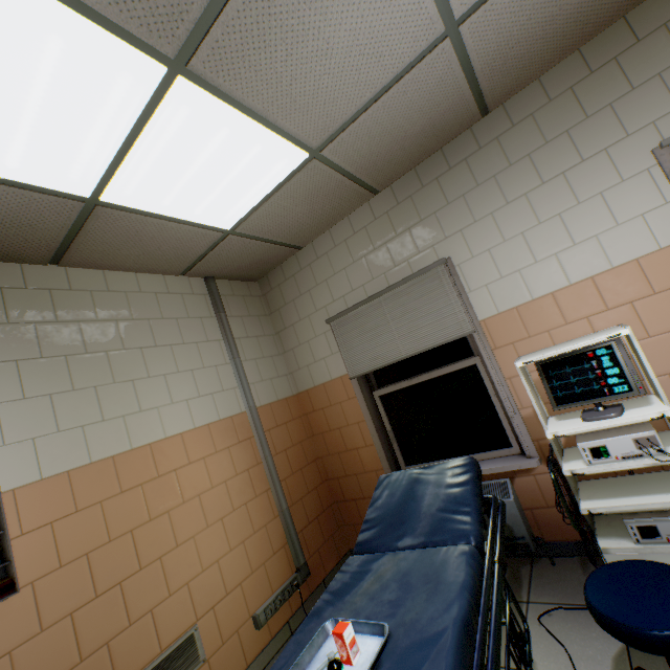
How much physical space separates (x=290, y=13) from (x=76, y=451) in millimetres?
2675

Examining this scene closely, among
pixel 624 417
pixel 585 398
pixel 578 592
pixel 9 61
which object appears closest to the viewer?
pixel 9 61

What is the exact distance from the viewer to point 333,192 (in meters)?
2.82

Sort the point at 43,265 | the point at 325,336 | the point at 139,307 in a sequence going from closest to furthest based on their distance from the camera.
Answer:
the point at 43,265
the point at 139,307
the point at 325,336

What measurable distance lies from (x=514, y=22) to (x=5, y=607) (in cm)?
411

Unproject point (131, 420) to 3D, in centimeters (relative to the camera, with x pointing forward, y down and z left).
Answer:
(246, 63, 149)

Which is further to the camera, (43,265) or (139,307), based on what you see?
(139,307)

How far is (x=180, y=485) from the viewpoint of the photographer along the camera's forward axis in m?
2.55

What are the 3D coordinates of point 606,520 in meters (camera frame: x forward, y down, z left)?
(2.01, 1.11, -1.63)

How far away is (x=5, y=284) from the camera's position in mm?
2193

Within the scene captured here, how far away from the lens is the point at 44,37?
1.21 m

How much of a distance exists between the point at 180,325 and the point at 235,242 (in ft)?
2.97

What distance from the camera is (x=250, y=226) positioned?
288 centimetres

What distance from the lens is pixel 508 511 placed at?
2.53 meters

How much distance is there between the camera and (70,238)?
226 centimetres

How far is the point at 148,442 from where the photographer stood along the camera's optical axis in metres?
2.49

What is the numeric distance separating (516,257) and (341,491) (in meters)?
2.84

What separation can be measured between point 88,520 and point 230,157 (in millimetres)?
2406

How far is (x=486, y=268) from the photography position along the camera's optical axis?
8.77ft

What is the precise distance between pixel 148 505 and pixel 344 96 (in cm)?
293

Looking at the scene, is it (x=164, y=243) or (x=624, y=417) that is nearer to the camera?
(x=624, y=417)

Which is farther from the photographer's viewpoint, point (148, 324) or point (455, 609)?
point (148, 324)

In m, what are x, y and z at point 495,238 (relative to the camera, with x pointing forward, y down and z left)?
(2.62, -0.76, -1.26)
